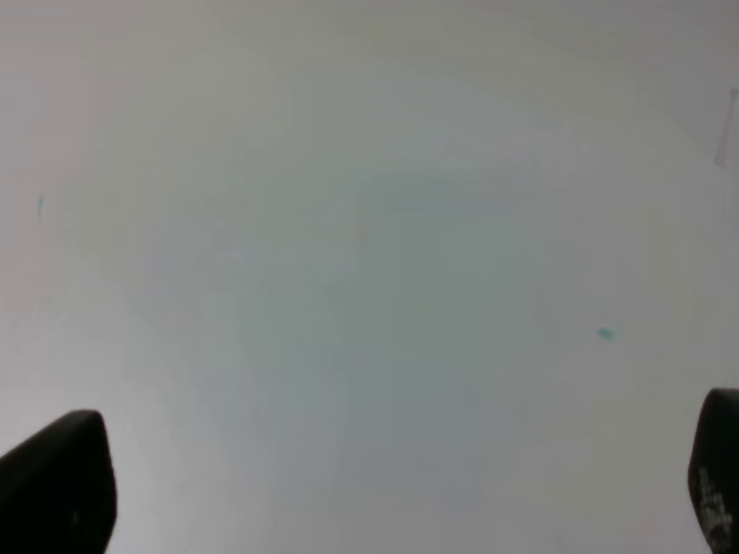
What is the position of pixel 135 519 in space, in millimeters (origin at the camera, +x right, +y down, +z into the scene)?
(-34, 34, 99)

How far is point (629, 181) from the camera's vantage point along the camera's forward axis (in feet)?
1.560

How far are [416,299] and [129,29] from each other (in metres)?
0.286

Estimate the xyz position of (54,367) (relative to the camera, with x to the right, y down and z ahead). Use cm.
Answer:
(-16.8, 4.5, 37.0)

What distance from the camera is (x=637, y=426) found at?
113 millimetres

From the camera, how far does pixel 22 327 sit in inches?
14.93

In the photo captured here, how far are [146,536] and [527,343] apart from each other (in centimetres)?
32.5

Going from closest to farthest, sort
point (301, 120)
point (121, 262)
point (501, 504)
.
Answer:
point (501, 504)
point (121, 262)
point (301, 120)

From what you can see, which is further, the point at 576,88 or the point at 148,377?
the point at 576,88

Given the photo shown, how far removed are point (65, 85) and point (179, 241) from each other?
14.7 cm

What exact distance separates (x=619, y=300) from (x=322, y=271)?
0.591 ft

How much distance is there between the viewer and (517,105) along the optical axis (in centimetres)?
50.1

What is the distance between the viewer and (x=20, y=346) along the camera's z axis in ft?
1.227

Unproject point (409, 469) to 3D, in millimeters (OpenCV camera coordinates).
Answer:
(17, 97, 361)

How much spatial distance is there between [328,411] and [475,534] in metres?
0.096

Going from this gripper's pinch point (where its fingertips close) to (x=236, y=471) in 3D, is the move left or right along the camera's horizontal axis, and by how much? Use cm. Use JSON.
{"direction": "left", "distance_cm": 7.3}

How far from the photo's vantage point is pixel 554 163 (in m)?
0.477

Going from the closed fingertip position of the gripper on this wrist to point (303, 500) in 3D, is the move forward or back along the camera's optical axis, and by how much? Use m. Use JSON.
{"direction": "forward", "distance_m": 0.224}

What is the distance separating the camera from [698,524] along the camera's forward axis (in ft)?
0.315

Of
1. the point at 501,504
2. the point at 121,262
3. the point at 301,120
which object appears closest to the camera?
the point at 501,504

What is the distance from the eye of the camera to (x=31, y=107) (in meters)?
0.455

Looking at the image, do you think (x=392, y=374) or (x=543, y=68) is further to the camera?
(x=543, y=68)

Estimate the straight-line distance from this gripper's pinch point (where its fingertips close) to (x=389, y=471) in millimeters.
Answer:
245

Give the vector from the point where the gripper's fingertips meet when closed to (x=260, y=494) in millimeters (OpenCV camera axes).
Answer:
(-60, 75, 224)

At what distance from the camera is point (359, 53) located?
1.674ft
